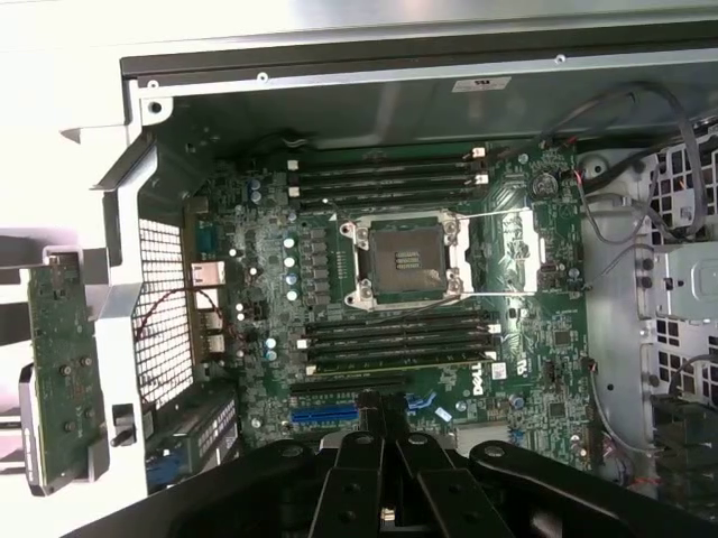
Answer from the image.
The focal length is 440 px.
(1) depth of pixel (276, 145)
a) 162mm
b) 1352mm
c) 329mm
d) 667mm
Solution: c)
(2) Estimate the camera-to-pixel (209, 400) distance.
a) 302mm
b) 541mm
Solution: a)
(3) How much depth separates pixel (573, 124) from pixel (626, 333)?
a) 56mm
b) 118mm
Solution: a)
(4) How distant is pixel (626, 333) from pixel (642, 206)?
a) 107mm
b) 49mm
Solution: a)
